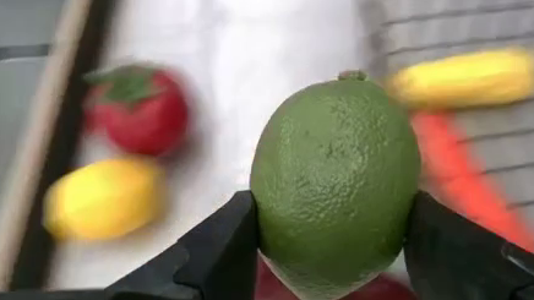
Does a 100mm opening suffice to grasp the red tomato at <139, 109> across its width? Write 1 for yes and 0 for no.

1

the depth at the red tomato at <139, 109>?

258mm

